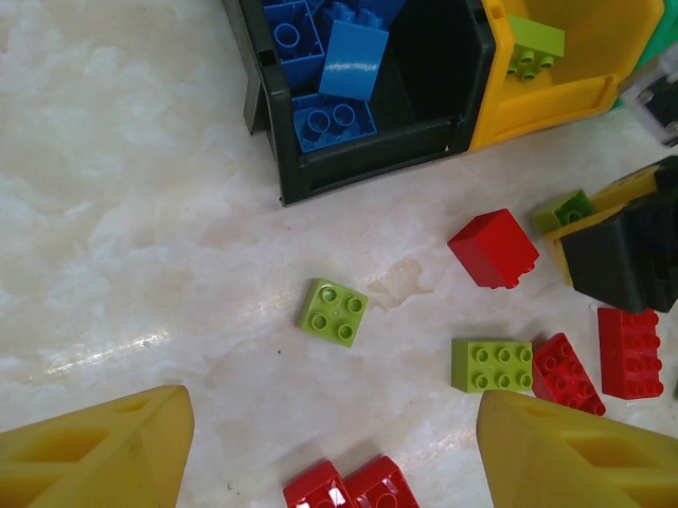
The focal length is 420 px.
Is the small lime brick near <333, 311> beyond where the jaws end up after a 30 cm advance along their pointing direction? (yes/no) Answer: no
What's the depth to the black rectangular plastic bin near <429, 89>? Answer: I'd say 25.4 cm.
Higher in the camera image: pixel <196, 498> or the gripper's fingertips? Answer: In the camera image, the gripper's fingertips appear higher than pixel <196, 498>.
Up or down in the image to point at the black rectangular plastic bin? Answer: Up, in the image.
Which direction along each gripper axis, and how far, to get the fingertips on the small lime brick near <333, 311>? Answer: Shift 0.1 cm to the left, 6.0 cm down and 13.1 cm forward.
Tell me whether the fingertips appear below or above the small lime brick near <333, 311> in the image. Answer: The fingertips appear below the small lime brick near <333, 311> in the image.
